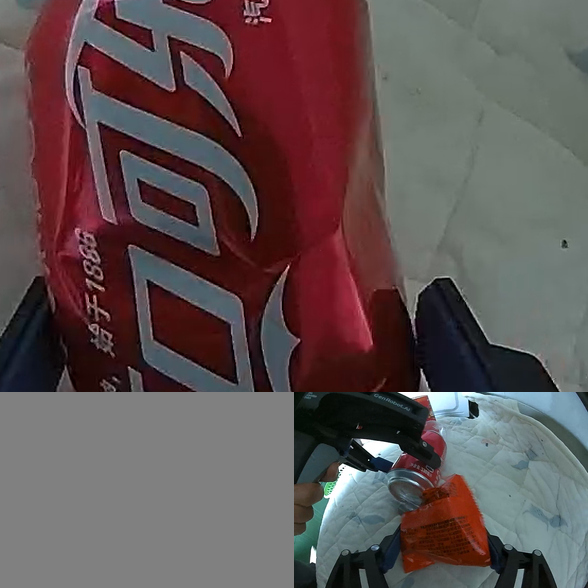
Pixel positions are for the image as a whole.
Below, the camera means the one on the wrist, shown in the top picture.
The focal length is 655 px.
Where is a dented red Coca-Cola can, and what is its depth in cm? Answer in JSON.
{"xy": [229, 244], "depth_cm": 9.8}
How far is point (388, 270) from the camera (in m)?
0.110
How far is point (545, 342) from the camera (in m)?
0.194
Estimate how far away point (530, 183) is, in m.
0.199
